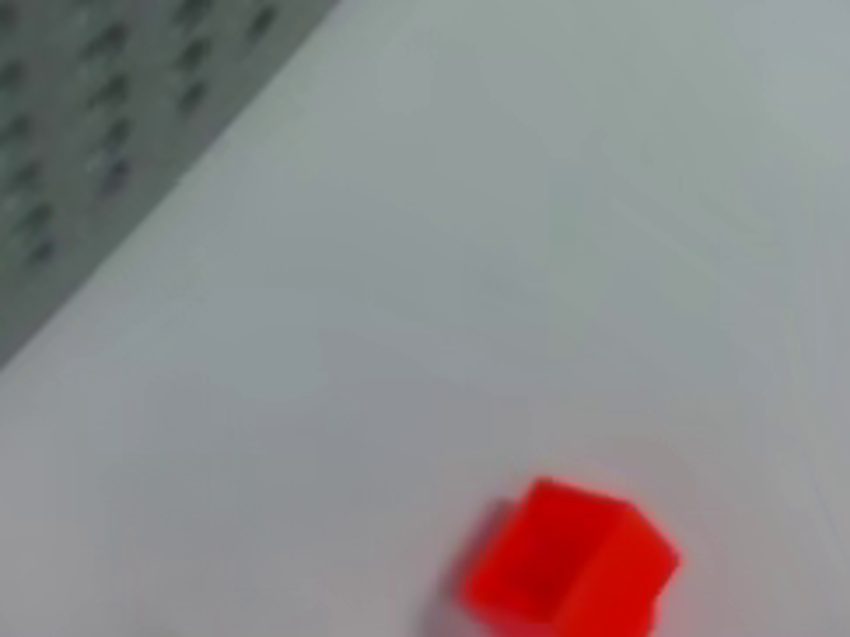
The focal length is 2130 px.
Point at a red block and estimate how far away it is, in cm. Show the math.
Location: (571, 579)
Edge pixels: (501, 528), (652, 629)
Size in pixels = √((652 − 501)² + (629 − 528)²) = 182 px
Actual size ≈ 1.8 cm
Depth = focal length × actual size ÷ size in pixels = 2130 × 1.8 ÷ 182 = 21.1 cm
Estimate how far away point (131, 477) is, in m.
0.224
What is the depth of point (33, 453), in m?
0.224
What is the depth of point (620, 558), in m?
0.211
